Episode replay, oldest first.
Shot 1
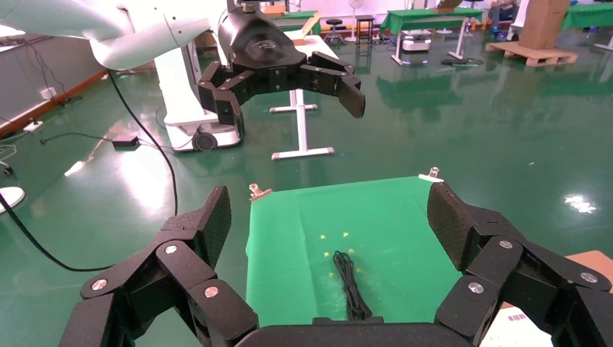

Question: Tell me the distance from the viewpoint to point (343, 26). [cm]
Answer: 350.5

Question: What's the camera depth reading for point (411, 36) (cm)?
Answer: 306.9

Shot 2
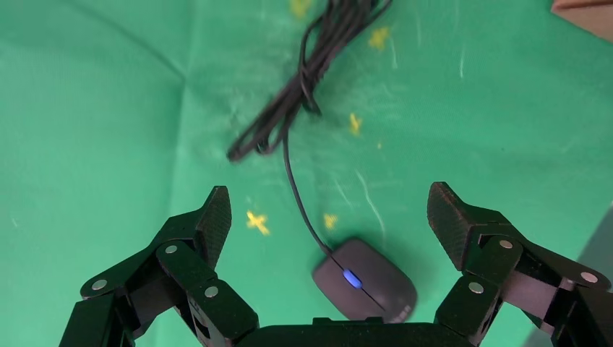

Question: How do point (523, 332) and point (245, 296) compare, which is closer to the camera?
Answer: point (245, 296)

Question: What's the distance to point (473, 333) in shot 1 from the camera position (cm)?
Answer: 6.7

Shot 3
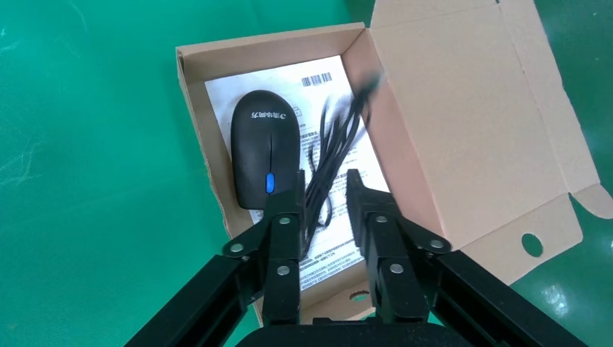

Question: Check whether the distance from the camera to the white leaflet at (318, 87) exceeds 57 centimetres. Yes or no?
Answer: no

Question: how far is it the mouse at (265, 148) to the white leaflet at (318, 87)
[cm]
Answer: 9.7

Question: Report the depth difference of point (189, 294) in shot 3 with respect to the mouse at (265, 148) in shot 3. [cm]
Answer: -18.5

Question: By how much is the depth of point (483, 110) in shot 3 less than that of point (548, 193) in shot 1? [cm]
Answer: 73.8

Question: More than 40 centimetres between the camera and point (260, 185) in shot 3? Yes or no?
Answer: no

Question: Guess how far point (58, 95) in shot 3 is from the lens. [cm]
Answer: 24.5

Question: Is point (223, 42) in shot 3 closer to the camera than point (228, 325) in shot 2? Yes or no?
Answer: no

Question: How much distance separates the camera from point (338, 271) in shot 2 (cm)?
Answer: 26.2

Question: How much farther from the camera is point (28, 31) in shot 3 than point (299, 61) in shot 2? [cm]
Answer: 5.0

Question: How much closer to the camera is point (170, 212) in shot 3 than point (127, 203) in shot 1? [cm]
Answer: 87.6

